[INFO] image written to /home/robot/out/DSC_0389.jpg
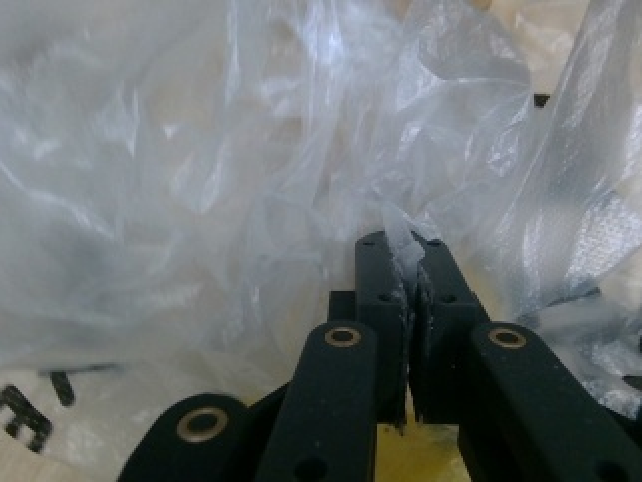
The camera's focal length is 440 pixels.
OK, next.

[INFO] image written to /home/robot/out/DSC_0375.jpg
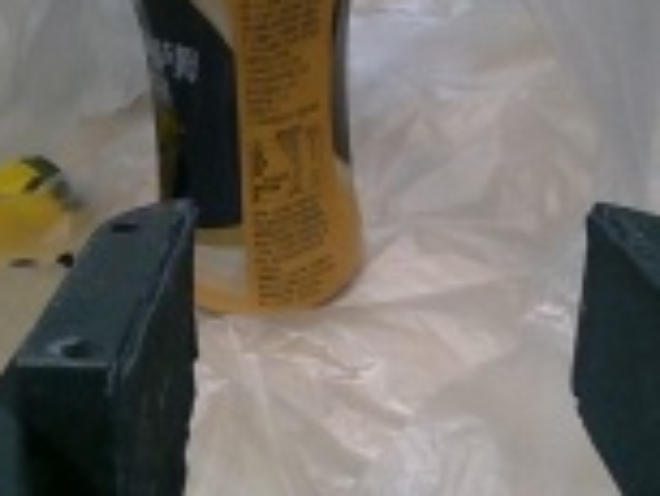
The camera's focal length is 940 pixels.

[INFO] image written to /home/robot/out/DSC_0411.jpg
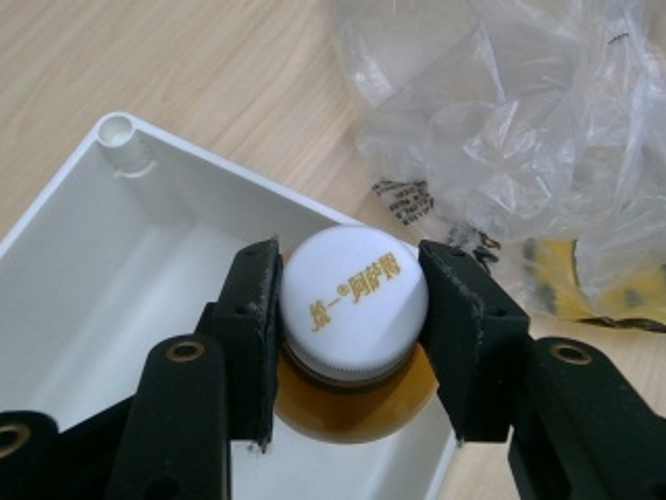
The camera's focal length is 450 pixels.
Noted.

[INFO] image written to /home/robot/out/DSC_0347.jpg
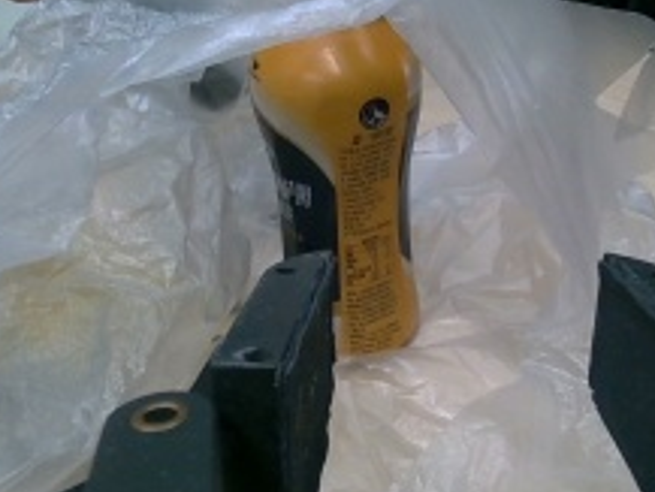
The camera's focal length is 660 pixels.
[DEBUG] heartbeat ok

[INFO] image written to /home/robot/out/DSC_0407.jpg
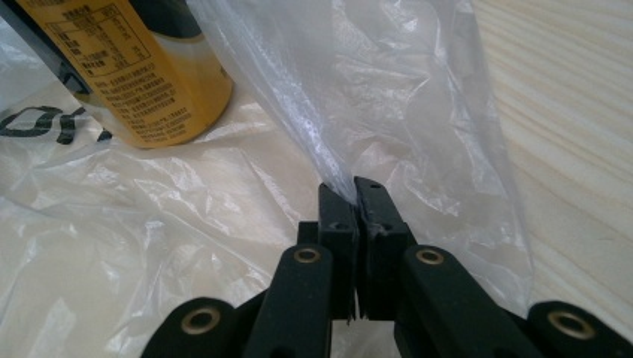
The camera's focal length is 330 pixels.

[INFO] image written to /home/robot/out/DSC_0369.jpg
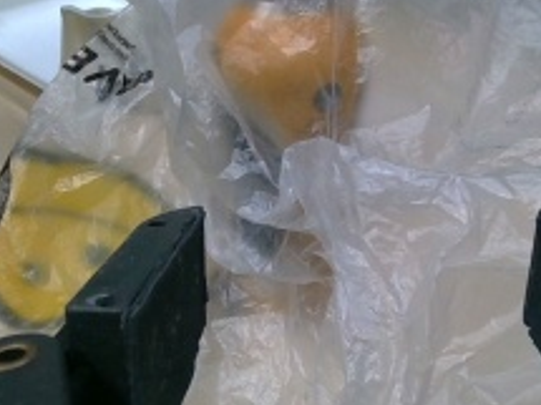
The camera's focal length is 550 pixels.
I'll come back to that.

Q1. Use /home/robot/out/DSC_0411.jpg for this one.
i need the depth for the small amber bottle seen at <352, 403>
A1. 0.100 meters.

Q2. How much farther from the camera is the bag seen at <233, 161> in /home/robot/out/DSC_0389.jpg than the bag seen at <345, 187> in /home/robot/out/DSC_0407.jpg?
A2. 0.044 meters.

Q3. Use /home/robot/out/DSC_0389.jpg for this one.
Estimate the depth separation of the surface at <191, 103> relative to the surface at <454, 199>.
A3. 0.035 meters.

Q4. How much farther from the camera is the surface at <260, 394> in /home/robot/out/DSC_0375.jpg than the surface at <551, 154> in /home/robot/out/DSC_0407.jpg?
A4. 0.115 meters.

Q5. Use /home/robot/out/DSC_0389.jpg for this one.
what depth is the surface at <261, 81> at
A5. 0.147 meters.

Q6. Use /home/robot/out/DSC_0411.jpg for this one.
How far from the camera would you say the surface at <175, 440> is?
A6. 0.052 meters.

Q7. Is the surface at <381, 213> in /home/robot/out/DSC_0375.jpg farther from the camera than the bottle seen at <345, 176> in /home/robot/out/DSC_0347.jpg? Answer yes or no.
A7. Yes.

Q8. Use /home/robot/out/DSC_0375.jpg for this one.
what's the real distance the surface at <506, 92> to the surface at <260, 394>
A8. 0.131 meters.

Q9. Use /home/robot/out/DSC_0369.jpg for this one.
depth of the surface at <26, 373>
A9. 0.062 meters.

